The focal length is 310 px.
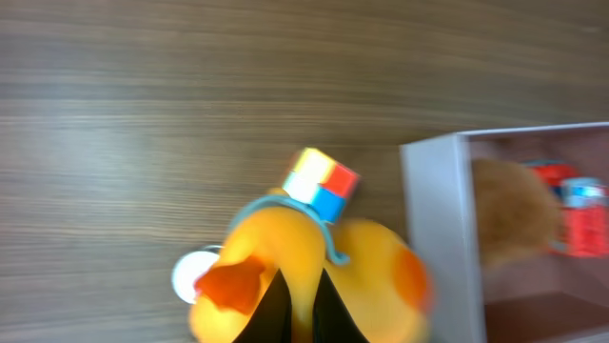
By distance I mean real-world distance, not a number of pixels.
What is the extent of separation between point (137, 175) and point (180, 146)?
4.7 cm

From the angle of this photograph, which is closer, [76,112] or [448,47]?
[76,112]

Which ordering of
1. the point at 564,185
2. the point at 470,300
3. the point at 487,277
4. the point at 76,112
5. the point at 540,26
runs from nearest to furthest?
the point at 470,300 → the point at 76,112 → the point at 564,185 → the point at 487,277 → the point at 540,26

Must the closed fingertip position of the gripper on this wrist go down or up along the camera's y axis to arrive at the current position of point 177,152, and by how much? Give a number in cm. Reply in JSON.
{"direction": "up", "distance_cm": 5.2}

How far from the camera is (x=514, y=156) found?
1.193 ft

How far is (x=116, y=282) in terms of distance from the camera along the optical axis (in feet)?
0.920

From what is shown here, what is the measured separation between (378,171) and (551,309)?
0.241 metres

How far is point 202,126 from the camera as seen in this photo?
0.984 feet

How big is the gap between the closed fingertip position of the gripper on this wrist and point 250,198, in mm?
218

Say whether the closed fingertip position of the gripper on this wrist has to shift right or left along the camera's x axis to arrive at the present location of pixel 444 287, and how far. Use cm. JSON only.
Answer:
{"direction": "right", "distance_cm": 13.4}

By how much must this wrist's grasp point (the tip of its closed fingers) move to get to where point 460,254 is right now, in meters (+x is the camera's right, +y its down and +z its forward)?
(0.135, 0.037, 0.170)

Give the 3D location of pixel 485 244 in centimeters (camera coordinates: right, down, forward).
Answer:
(17.0, 6.8, 28.9)

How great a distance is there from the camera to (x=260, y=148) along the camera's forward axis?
1.017ft

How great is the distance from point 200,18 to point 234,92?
0.263 ft

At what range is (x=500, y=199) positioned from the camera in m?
0.276

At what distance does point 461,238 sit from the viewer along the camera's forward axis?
0.261 metres

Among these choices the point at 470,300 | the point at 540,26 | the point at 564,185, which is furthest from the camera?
the point at 540,26

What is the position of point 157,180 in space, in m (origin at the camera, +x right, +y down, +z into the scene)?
(-0.139, 0.008, 0.290)

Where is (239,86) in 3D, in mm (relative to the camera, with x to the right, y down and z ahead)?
(-66, -86, 308)

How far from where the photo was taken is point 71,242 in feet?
0.900

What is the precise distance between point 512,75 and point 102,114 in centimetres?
45.2

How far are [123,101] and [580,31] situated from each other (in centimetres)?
54.7

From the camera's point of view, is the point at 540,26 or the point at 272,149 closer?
the point at 272,149

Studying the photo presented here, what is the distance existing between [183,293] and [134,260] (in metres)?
0.055

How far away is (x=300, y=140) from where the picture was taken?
31.8 centimetres

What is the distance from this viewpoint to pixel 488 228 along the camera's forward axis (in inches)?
11.11

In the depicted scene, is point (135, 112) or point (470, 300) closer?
point (470, 300)
